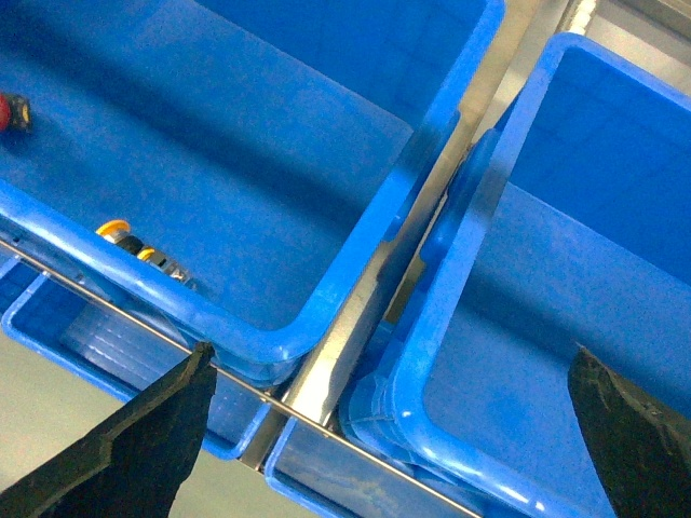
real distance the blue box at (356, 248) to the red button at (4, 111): 35 centimeters.
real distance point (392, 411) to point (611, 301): 36 centimeters.
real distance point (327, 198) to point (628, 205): 30 centimeters.
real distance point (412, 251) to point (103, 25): 38 centimeters.
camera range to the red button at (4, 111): 36 centimeters.
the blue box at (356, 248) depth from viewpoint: 21 centimeters.
